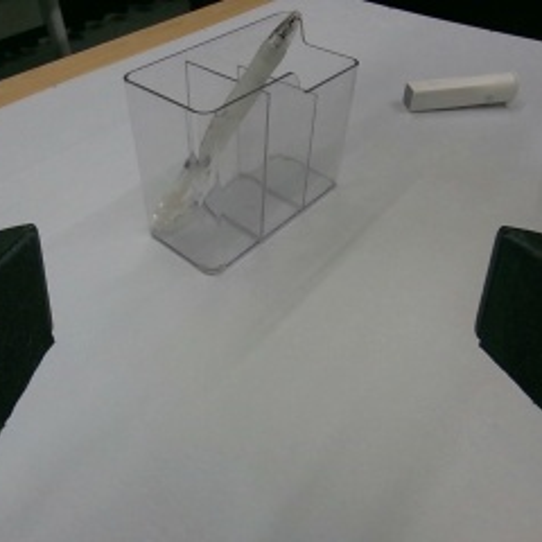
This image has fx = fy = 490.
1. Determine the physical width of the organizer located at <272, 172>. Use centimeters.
Approx. 13.6 cm.
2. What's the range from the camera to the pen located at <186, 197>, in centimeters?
Approx. 25.9 cm.
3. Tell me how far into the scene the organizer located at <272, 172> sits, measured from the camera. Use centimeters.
Approx. 27.2 cm.
